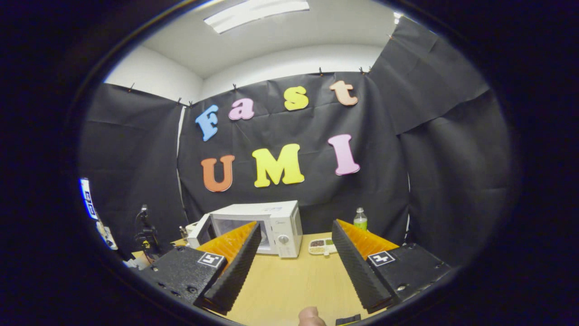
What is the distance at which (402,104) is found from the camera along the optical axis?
682 mm

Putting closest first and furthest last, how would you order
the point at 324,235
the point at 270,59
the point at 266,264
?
the point at 266,264 → the point at 324,235 → the point at 270,59

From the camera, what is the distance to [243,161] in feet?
3.42

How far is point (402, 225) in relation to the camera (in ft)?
2.50

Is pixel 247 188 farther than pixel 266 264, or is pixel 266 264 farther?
pixel 247 188

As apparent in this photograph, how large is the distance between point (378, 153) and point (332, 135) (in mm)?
357

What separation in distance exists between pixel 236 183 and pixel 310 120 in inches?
29.75

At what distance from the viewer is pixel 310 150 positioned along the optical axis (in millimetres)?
982

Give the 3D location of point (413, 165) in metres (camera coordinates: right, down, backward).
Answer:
(0.790, -0.008, -0.694)

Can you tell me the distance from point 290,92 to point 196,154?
0.99 meters

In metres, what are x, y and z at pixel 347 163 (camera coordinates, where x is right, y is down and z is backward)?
(0.370, -0.022, -0.910)

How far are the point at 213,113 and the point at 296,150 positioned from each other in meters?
0.86

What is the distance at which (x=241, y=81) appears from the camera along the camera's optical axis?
1.49 metres

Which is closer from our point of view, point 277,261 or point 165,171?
point 277,261

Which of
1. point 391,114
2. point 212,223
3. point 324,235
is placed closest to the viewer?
point 212,223

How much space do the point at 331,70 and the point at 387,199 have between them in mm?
1339

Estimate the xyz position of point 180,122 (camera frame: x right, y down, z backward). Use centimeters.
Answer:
(-114.8, -51.6, -113.4)

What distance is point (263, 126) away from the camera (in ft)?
3.49

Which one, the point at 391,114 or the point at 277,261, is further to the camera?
the point at 391,114

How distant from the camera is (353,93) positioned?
974 millimetres

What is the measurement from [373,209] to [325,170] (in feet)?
1.51

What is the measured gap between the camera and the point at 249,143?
1.07 metres

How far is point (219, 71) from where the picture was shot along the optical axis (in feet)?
5.63
